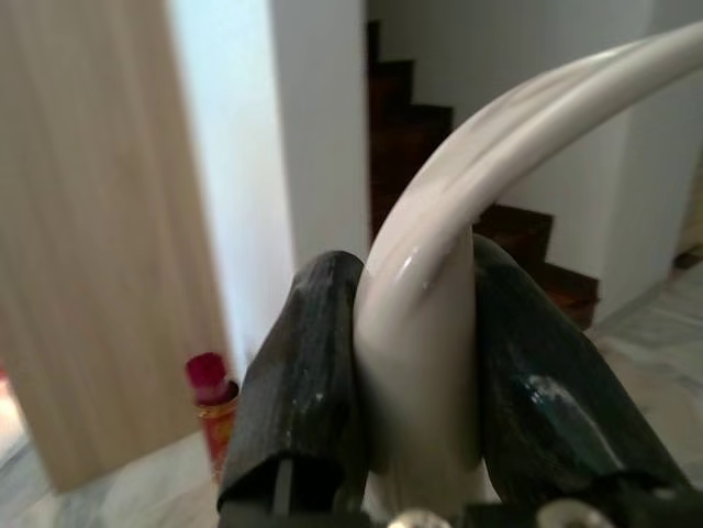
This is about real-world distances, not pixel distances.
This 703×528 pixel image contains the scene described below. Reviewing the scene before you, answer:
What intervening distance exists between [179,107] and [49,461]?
31.93 inches

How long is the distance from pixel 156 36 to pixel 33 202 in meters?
0.38

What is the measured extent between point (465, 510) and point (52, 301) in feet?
3.25

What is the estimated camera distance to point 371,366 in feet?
0.21

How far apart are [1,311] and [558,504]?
1.01 meters

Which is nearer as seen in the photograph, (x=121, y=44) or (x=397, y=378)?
(x=397, y=378)

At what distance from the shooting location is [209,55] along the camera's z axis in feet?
2.36

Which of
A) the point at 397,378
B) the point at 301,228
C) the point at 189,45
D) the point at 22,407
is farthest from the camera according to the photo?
the point at 22,407

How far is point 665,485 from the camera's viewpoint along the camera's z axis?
0.08 metres

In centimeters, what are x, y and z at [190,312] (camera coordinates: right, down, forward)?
(-37.7, 12.7, 103.7)

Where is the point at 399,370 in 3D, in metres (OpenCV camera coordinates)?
(0.007, 0.016, 0.062)

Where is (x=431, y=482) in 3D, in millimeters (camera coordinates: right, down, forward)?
(12, 35, 69)

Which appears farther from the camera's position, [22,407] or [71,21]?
[22,407]

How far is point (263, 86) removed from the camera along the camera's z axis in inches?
23.84

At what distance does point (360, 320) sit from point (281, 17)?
55.7 centimetres

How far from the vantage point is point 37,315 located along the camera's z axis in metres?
0.86

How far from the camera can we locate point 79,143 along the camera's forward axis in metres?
0.81

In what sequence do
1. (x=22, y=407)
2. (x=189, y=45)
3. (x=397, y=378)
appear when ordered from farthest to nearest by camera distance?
(x=22, y=407)
(x=189, y=45)
(x=397, y=378)

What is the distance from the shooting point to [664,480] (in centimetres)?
7.9

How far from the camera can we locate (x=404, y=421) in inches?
2.55

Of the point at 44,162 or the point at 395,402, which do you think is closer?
the point at 395,402

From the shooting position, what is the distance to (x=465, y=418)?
0.07 metres

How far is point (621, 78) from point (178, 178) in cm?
92.4
